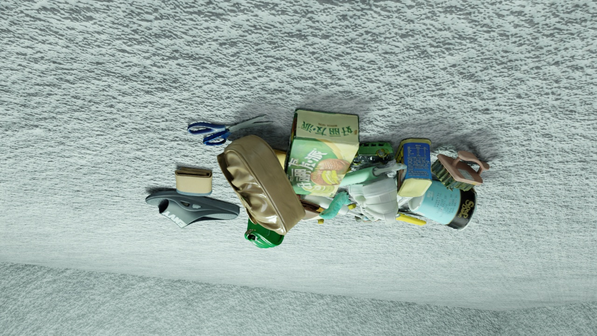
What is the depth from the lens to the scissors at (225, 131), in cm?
80.9
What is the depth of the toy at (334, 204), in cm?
108.7
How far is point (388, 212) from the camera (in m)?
1.181
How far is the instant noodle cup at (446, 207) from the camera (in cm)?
96.9
